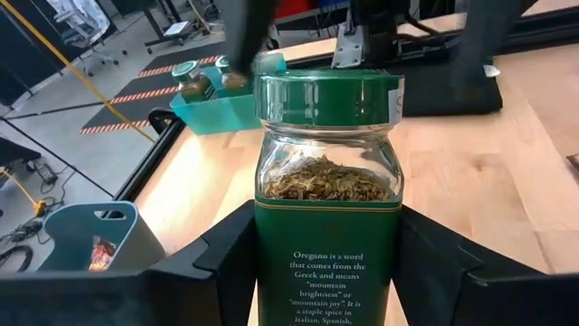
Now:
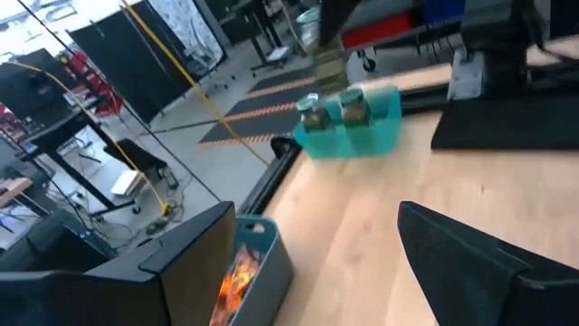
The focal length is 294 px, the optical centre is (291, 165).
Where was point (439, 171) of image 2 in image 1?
hidden
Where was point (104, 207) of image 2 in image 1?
out of view
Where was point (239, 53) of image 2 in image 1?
[131, 26]
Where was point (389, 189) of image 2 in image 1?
hidden
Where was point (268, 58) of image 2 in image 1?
[165, 33]
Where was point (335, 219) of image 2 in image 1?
[216, 197]
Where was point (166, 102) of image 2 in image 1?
[35, 80]
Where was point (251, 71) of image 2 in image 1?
[146, 47]
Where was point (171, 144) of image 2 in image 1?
[41, 131]
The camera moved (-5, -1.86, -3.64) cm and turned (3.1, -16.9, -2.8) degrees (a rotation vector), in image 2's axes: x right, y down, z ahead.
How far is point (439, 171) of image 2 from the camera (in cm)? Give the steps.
Same point in image 1: hidden, so can't triangulate
Depth: about 42.3 cm
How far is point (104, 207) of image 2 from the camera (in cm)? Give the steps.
Same point in image 1: out of view, so can't triangulate
Depth: about 293.9 cm
